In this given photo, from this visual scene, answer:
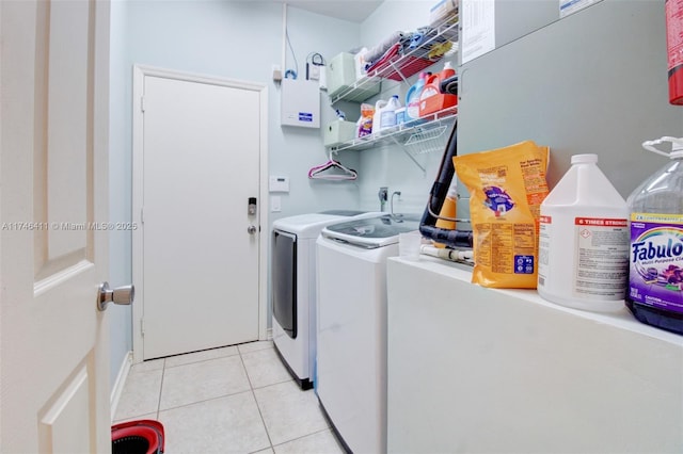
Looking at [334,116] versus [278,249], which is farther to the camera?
[334,116]

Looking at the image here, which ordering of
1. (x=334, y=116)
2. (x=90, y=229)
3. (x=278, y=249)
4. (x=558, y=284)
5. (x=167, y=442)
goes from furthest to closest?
(x=334, y=116) > (x=278, y=249) > (x=167, y=442) > (x=90, y=229) > (x=558, y=284)

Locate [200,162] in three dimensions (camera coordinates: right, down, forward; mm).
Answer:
(-1143, -522, 2449)

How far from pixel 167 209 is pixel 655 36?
2667 millimetres

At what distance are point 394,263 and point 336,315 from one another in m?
0.57

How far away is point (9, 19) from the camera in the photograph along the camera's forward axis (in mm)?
372

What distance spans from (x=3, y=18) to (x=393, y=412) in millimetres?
1265

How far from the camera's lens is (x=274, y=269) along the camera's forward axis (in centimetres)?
237

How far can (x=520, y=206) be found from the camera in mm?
670

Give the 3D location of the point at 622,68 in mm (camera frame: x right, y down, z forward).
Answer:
(586, -330, 632)

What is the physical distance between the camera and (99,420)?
71 centimetres

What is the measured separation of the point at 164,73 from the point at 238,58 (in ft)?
1.95

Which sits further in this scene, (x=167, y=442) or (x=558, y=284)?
(x=167, y=442)

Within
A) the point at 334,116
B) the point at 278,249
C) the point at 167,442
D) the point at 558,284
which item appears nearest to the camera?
the point at 558,284

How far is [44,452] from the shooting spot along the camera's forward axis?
0.47m

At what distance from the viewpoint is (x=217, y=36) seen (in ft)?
8.16

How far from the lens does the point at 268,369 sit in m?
2.22

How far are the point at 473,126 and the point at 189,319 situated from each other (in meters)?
2.47

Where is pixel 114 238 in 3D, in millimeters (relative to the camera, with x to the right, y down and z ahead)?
(-1386, 68, 1852)

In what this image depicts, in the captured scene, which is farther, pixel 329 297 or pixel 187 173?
pixel 187 173

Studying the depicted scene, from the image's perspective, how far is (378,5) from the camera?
105 inches

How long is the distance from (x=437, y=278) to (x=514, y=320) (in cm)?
23

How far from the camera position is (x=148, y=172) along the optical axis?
90.9 inches
